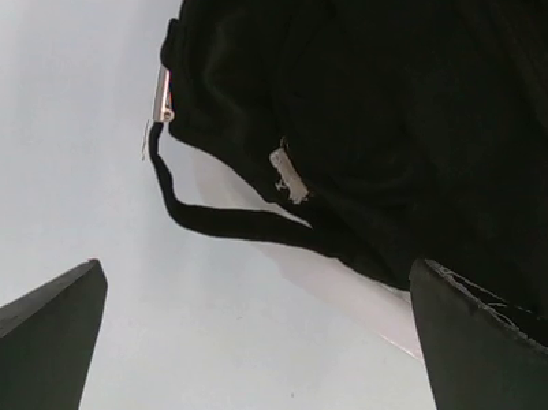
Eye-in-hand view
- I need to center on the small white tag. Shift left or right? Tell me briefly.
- Going by the photo, right.
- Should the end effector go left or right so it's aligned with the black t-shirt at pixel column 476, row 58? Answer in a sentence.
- Pretty sure it's right.
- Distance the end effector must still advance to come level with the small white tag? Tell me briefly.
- Looks like 76 mm.
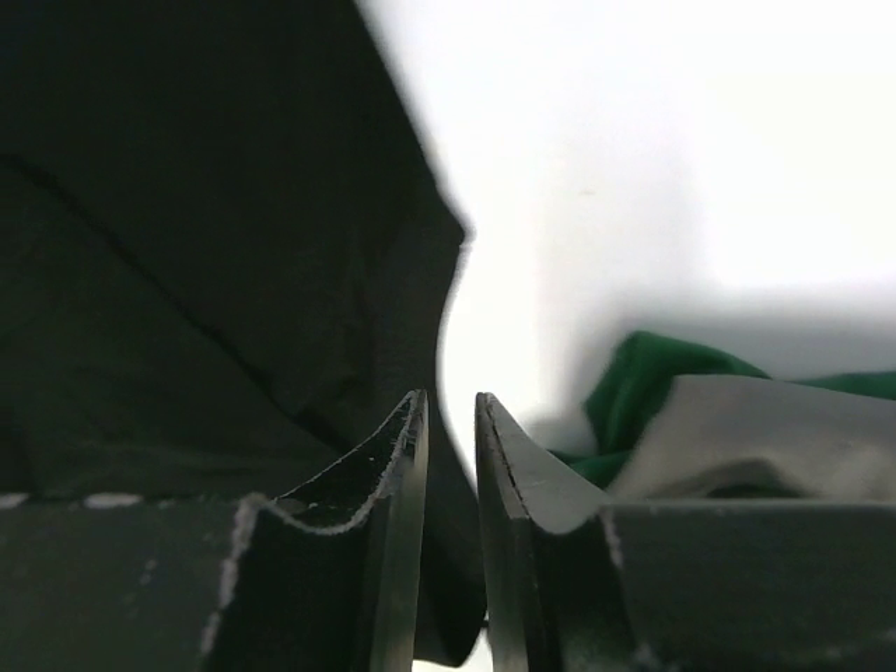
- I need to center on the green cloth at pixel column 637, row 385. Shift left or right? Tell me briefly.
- Going by the photo, right.
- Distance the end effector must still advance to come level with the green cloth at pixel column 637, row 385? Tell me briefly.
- Looks like 43 mm.
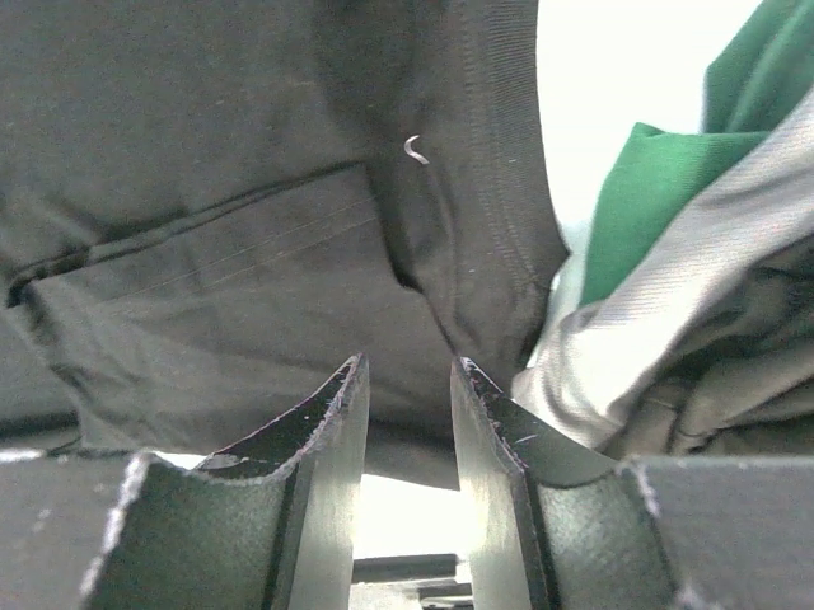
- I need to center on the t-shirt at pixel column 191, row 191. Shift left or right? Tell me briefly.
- Going by the photo, left.
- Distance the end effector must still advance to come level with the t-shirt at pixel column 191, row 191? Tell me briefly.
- Looks like 71 mm.
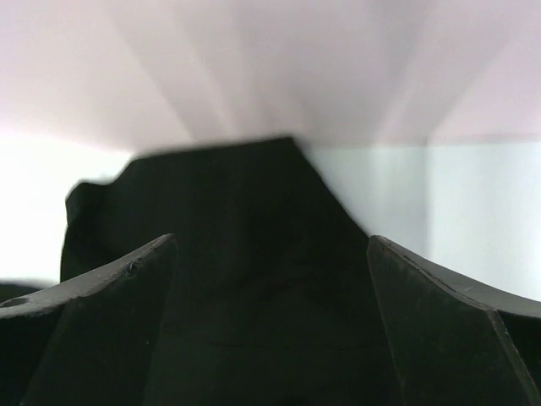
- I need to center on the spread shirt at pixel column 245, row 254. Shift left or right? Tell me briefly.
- Going by the photo, left.
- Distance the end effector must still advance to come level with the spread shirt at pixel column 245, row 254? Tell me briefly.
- Looks like 26 mm.
